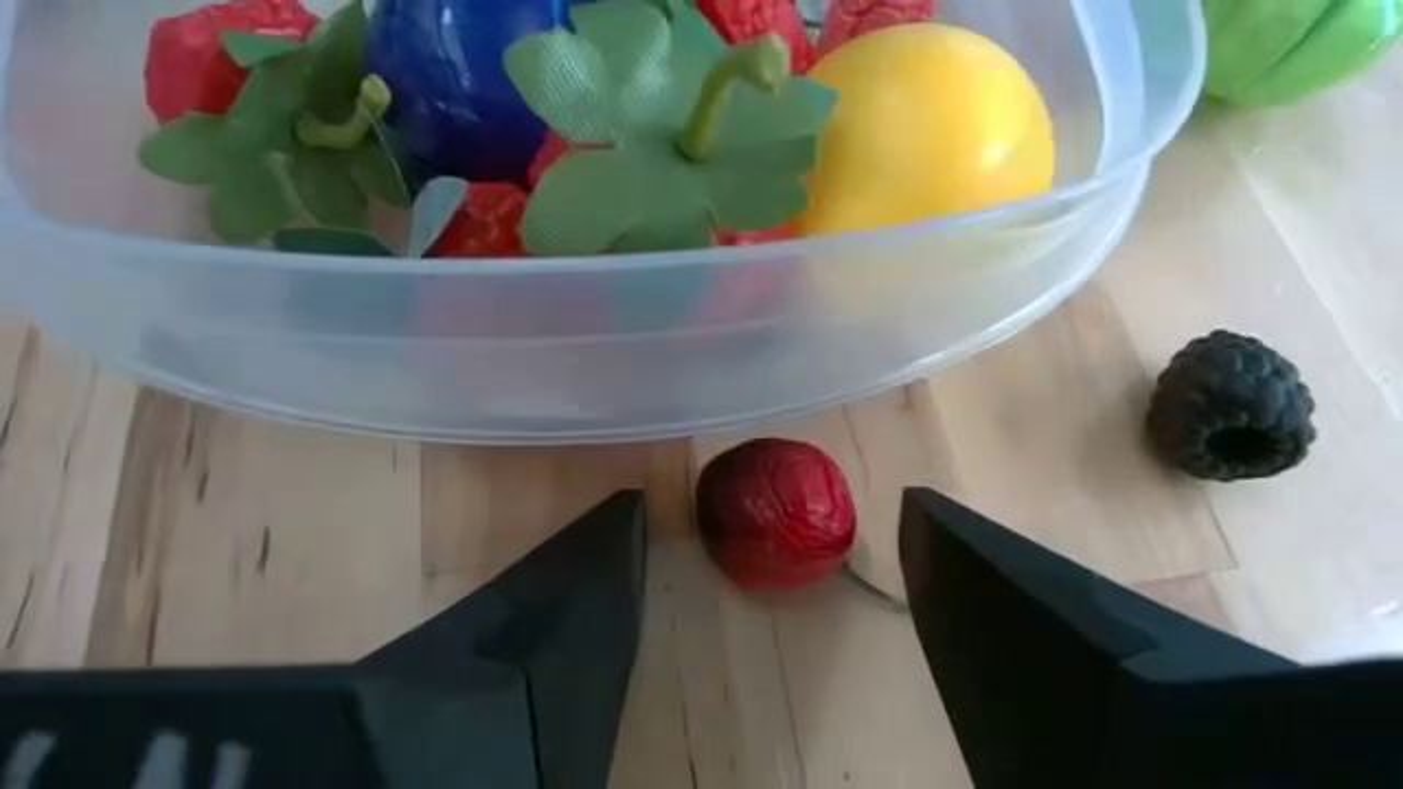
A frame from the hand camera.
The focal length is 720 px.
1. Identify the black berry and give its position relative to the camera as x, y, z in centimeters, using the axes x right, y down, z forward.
(8.4, 0.1, 11.4)
